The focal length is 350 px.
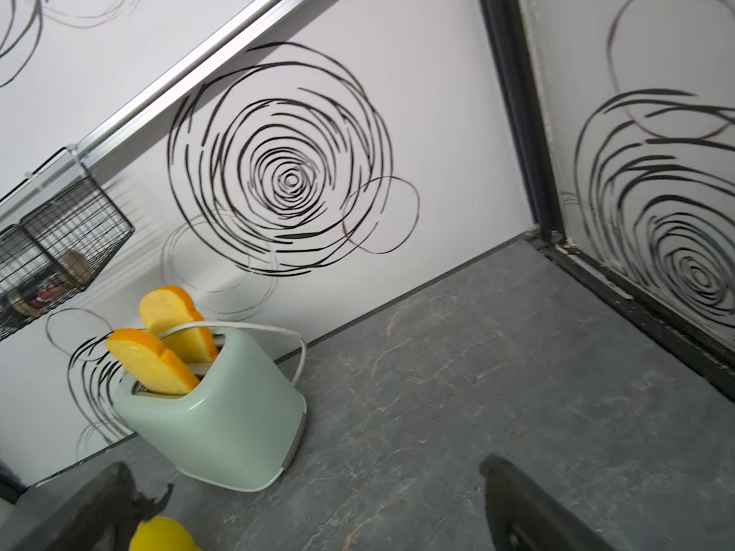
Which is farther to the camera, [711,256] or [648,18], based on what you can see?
[711,256]

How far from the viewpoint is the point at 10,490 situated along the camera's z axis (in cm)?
66.8

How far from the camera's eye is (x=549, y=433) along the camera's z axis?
0.357m

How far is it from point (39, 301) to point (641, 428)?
23.20 inches

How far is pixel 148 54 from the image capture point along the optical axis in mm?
395

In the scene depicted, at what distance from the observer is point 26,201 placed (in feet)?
1.347

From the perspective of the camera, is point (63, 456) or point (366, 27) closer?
point (366, 27)

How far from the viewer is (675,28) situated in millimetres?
288

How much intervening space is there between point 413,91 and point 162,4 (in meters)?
0.320

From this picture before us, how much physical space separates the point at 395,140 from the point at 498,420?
1.141ft

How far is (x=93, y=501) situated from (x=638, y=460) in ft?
1.237

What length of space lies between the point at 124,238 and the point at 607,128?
22.32 inches

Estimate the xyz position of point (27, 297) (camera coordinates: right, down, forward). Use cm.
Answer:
(-37.1, 2.2, 32.7)

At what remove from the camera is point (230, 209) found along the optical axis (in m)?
0.513

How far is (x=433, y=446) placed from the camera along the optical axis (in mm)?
390

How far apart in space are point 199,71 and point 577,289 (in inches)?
19.89

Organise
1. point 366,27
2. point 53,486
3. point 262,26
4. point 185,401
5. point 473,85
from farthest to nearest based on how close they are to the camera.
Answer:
1. point 53,486
2. point 473,85
3. point 366,27
4. point 262,26
5. point 185,401

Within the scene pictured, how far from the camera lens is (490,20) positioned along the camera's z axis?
0.440 metres

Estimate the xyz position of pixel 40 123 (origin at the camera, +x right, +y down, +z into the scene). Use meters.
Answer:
(-0.434, -0.189, 0.401)

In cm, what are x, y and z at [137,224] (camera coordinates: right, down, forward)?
(-36.1, -7.5, 49.9)

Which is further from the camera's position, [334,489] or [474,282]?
[474,282]

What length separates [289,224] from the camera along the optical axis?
539 millimetres

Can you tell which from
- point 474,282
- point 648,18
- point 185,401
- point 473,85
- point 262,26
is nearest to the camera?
point 648,18
